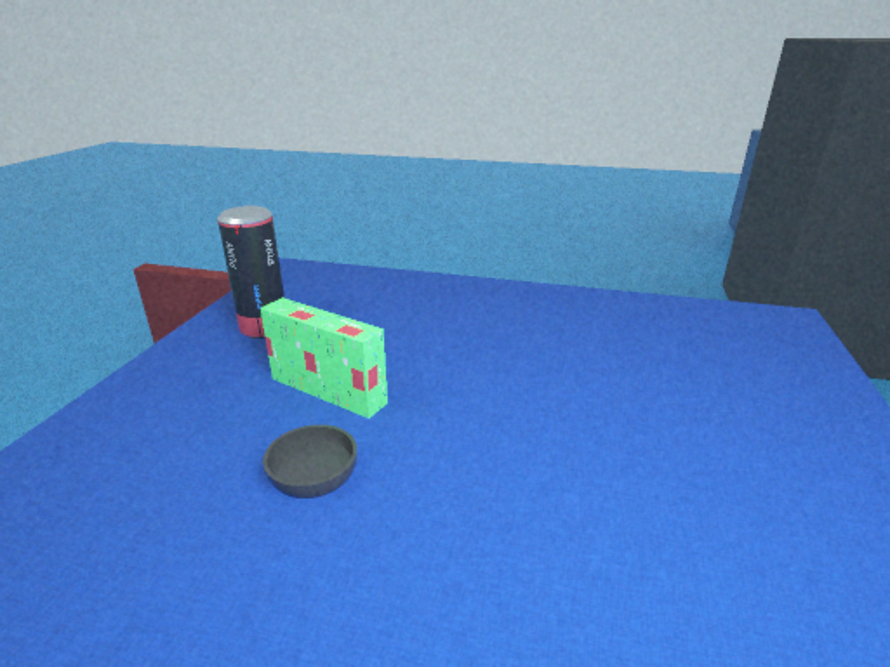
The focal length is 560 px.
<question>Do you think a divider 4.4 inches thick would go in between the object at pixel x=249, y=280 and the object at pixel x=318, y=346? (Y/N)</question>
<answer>N</answer>
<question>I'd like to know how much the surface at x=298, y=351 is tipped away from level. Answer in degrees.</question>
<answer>90</answer>
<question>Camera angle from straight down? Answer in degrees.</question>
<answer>62</answer>
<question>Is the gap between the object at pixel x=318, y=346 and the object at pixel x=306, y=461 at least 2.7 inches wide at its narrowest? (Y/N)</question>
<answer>N</answer>
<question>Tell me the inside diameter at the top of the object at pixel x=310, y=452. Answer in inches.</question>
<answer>2.5</answer>
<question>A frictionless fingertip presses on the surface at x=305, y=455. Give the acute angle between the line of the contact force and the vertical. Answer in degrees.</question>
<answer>0</answer>
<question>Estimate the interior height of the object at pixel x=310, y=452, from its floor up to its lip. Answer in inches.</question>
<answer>0.5</answer>
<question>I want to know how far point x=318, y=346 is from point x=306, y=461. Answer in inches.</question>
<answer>3.9</answer>
